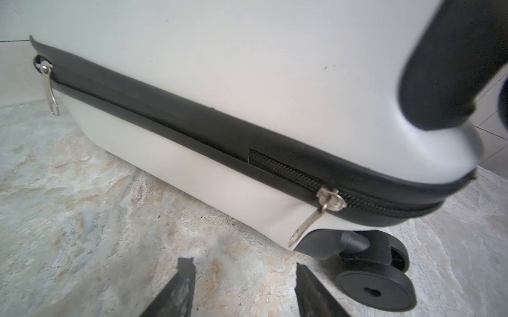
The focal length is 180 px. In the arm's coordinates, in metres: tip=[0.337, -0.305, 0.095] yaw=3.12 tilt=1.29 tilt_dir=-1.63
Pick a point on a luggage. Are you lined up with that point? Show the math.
Luggage: at (297, 110)
Going straight down, the gripper lands at: (231, 307)
Offset right in the picture ≈ 0.013 m
Offset up in the picture ≈ 0.034 m
Picture right, in the arm's axes = (cos(yaw), sin(yaw)) = (cos(3.12), sin(3.12)) = (-1.000, 0.022)
Picture up, in the arm's axes = (-sin(yaw), cos(yaw)) = (-0.022, -1.000)
Move = offset right * picture right + offset up * picture up = 0.013 * (-1.000, 0.022) + 0.034 * (-0.022, -1.000) = (-0.014, -0.034) m
New position = tip + move = (0.337, -0.305) + (-0.014, -0.034) = (0.323, -0.339) m
Distance to move = sqrt((-0.014)^2 + (-0.034)^2) = 0.037 m
Lined up (within 0.02 m)? 0.037 >= 0.02, so no
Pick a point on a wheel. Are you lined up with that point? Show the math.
Wheel: at (376, 284)
Going straight down, the gripper lands at: (231, 307)
Offset right in the picture ≈ 0.107 m
Offset up in the picture ≈ 0.006 m
Picture right, in the arm's axes = (cos(yaw), sin(yaw)) = (cos(3.12), sin(3.12)) = (-1.000, 0.022)
Picture up, in the arm's axes = (-sin(yaw), cos(yaw)) = (-0.022, -1.000)
Move = offset right * picture right + offset up * picture up = 0.107 * (-1.000, 0.022) + 0.006 * (-0.022, -1.000) = (-0.107, -0.004) m
New position = tip + move = (0.337, -0.305) + (-0.107, -0.004) = (0.230, -0.309) m
Distance to move = sqrt((-0.107)^2 + (-0.004)^2) = 0.107 m
Lined up (within 0.02 m)? 0.107 >= 0.02, so no
